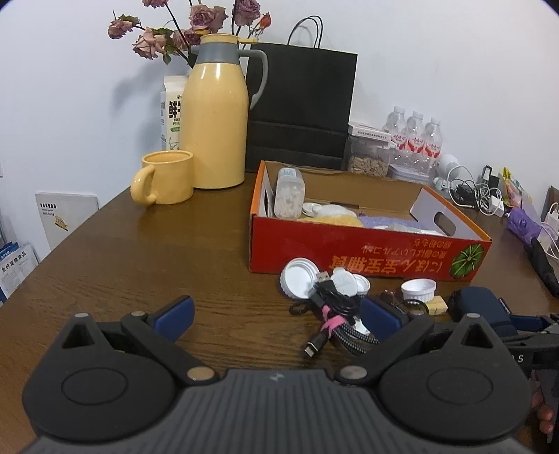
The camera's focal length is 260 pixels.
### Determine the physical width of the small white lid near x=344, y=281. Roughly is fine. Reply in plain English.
A grasp on the small white lid near x=344, y=281 requires a jaw opening of about 2 cm.

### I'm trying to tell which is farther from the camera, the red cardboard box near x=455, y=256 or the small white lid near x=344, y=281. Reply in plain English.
Ranking the red cardboard box near x=455, y=256 and the small white lid near x=344, y=281 by depth, the farther comes out as the red cardboard box.

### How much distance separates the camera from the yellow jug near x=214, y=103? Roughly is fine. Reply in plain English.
Looking through the camera, the yellow jug near x=214, y=103 is about 42 cm away.

